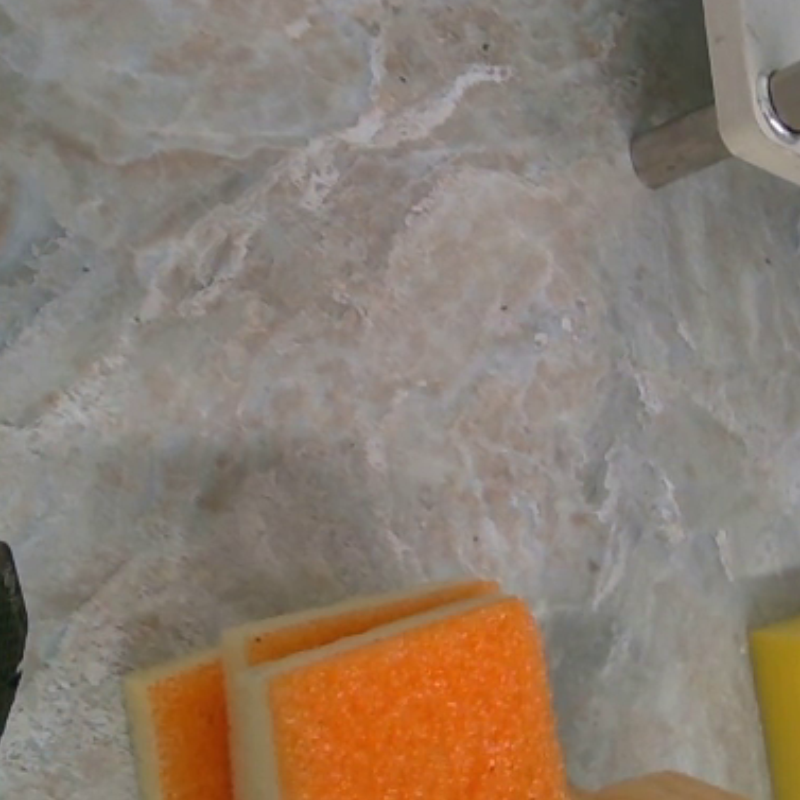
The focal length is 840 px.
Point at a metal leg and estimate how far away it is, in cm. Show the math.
Position in the image: (680, 145)
Edges: (668, 124), (688, 173)
Apparent size = √((688 − 668)² + (173 − 124)²) = 53 px
Real size ≈ 2.3 cm
Depth = focal length × real size ÷ apparent size = 840 × 2.3 ÷ 53 = 36.5 cm
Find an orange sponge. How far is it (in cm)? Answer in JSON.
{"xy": [429, 705], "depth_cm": 17.4}
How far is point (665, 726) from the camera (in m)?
0.301
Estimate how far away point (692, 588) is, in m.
0.326
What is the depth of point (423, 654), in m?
0.176
